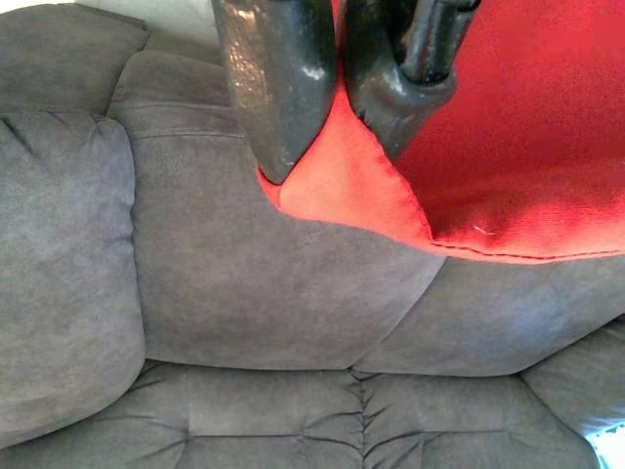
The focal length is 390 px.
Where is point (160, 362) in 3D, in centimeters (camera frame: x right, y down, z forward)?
(-31.1, 26.0, 78.2)

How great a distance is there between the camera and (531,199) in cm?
8.2

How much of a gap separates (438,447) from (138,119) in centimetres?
91.9

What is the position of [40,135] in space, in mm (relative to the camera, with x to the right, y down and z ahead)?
(-244, -88, 342)

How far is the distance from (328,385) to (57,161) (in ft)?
2.374

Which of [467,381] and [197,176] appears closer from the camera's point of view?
[197,176]

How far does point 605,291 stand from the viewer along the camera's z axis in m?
0.729

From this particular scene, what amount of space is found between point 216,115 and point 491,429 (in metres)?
0.952

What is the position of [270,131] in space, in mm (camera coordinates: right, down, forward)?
(-7, -16, 61)

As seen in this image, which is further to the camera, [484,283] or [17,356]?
[484,283]

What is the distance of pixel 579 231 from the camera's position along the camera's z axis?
8.0cm

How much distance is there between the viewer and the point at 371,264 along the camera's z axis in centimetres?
59.1

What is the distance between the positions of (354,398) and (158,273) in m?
0.575

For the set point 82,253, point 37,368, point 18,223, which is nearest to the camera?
point 18,223

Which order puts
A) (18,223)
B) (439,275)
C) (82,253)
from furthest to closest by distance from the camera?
(439,275) → (82,253) → (18,223)

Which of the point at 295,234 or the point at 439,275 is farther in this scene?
the point at 439,275

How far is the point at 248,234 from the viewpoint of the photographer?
0.517 metres

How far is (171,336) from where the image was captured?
69.1cm

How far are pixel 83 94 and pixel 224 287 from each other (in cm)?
30.7

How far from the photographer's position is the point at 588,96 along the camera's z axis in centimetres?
12.1

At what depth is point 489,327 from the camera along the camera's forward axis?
2.524 ft

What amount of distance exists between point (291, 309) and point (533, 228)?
1.903 ft

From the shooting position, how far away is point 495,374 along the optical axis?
0.973 m
